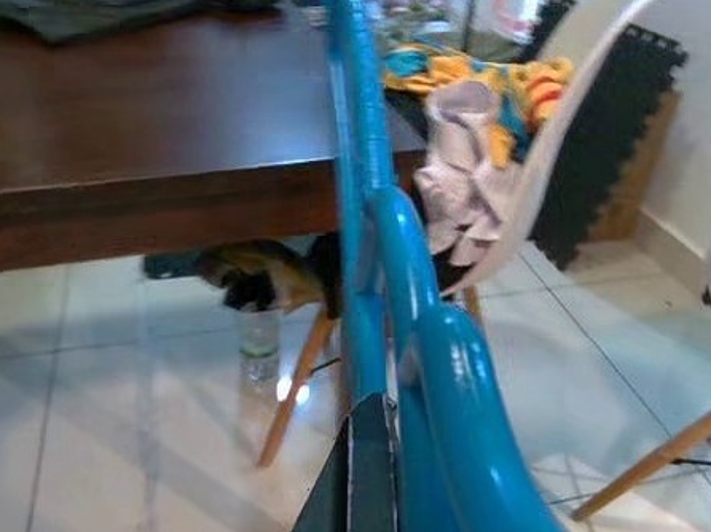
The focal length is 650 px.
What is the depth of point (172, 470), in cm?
109.0
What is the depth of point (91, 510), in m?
1.02
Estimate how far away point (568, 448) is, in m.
1.20
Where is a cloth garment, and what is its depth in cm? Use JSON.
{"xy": [464, 191], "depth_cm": 76.0}
